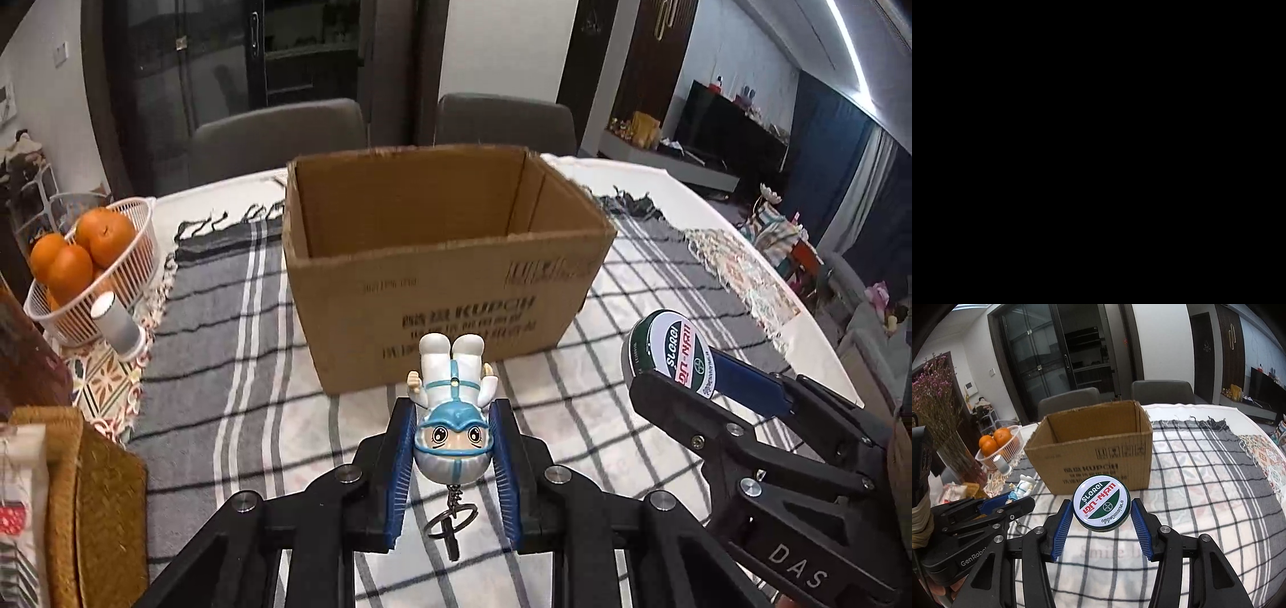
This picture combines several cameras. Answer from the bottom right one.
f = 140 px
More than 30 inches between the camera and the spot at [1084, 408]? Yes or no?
no
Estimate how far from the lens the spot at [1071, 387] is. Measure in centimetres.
141.3 centimetres
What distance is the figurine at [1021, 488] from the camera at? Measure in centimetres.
14.4 centimetres
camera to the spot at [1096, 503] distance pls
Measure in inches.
4.3 inches
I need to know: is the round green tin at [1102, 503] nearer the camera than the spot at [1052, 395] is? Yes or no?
yes
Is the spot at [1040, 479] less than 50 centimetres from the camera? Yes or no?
yes
